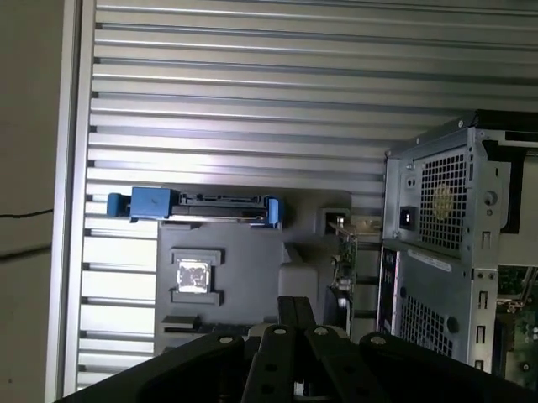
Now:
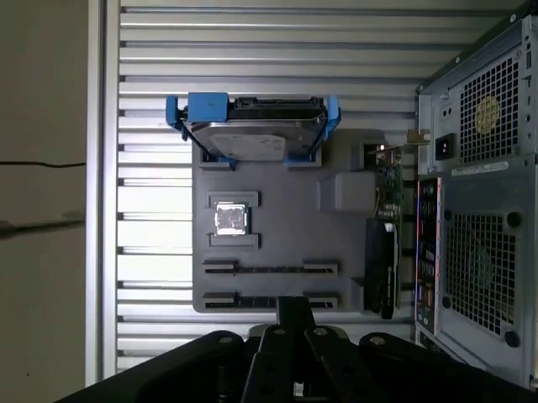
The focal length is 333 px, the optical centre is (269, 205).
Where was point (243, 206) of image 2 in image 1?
[205, 264]
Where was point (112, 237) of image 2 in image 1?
[76, 288]
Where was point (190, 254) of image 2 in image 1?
[153, 307]
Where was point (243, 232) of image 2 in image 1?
[205, 290]
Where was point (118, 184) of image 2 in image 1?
[85, 234]
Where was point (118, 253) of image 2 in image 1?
[81, 303]
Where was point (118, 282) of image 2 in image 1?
[80, 331]
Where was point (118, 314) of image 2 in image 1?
[79, 363]
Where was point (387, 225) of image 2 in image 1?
[340, 300]
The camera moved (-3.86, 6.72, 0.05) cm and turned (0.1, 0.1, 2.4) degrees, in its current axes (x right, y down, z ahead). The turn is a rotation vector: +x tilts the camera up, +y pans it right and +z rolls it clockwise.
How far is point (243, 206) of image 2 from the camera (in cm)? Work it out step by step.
Match in image 1: (205, 264)
Lens distortion: small
With the camera's turn undone = (205, 264) rotated by (-0.1, -0.1, -2.4) degrees = (207, 267)
Shift in y = 267 - 206 = 61 px
Pixels from centre = 267 - 205 = 62 px
Depth = (focal length · move down - pixels from centre · move ahead) / shift = (333 · 6.72 - 62 · 0.05) / 61 = (2237.76 - 3.1) / 61 = 2234.66 / 61 = 36.6 cm
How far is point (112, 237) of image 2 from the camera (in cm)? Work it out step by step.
Match in image 1: (76, 288)
Lens distortion: small
With the camera's turn undone = (76, 288) rotated by (-0.1, -0.1, -2.4) degrees = (79, 297)
Shift in y = 297 - 237 = 60 px
Pixels from centre = 297 - 205 = 92 px
Depth = (focal length · move down - pixels from centre · move ahead) / shift = (333 · 6.72 - 92 · 0.05) / 60 = (2237.76 - 4.6) / 60 = 2233.16 / 60 = 37.2 cm
